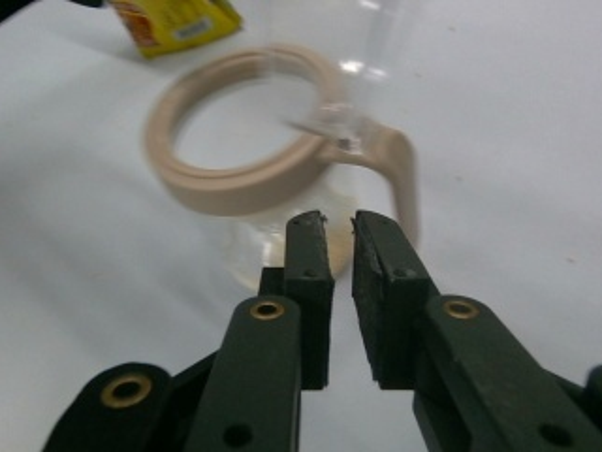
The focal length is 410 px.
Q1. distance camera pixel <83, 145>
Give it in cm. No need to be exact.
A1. ~31 cm.

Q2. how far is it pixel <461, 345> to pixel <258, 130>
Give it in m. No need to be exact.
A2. ~0.23 m.

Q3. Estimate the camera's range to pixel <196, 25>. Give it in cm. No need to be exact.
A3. ~34 cm.

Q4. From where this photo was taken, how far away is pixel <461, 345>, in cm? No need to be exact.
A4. ~6 cm.

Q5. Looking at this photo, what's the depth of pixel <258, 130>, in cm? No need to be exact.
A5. ~27 cm.

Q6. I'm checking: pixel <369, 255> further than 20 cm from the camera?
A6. No.

